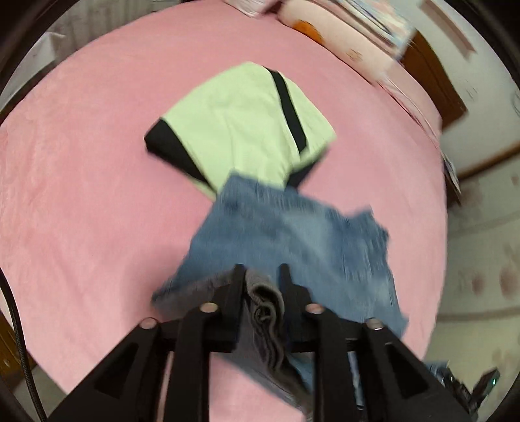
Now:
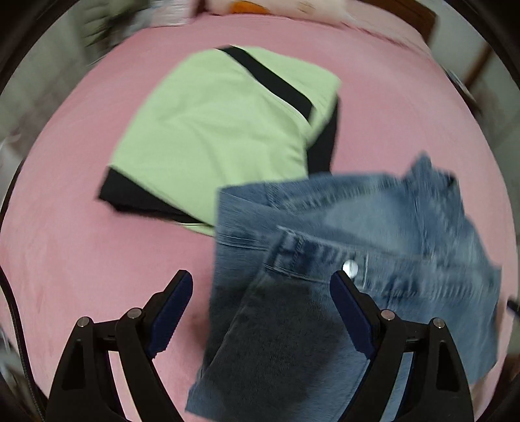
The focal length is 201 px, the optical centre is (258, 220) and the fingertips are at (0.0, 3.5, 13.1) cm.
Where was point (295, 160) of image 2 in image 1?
[280, 175]
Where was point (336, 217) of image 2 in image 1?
[290, 219]
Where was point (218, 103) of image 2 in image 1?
[250, 114]
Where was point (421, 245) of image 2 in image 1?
[341, 265]
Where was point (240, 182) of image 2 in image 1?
[243, 171]
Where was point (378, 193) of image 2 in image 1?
[323, 217]
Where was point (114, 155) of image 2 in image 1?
[169, 112]
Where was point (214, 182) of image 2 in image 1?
[228, 164]
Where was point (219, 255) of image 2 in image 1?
[213, 213]
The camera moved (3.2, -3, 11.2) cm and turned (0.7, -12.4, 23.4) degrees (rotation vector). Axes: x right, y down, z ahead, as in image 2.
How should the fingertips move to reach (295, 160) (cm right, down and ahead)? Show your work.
In image 1: (280, 175)
Lens distortion: small
Corrected for the turn = (280, 175) rotated by (-0.7, 12.4, -23.4) degrees = (304, 162)
Parallax in x = 304 - 295 = 9 px, too small to triangulate
Depth by eye ≈ 19.2 cm
Right of the camera ≈ 3.6 cm
Down from the camera ≈ -6.1 cm
Offset = (right, down, depth) - fingertips = (3.6, -6.1, 19.2) - (0.0, 3.5, 13.1) = (3.6, -9.6, 6.1) cm
Between the fingers? no
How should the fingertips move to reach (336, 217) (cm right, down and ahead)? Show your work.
In image 1: (290, 219)
Lens distortion: small
Corrected for the turn = (290, 219) rotated by (-0.7, 12.4, -23.4) degrees = (333, 199)
Parallax in y = 199 - 217 = -18 px
Pixels from centre = 199 - 220 = -21 px
Depth = (focal length × move down - pixels from centre × move ahead) / parallax = (201 × (-3) - (-21) × 11.2) / (-18) = (-603 - (-235.2)) / (-18) = -367.8 / (-18) = 20.4 cm
Right of the camera ≈ 8.3 cm
Down from the camera ≈ -0.3 cm
Offset = (right, down, depth) - fingertips = (8.3, -0.3, 20.4) - (0.0, 3.5, 13.1) = (8.3, -3.8, 7.3) cm
Between the fingers? no
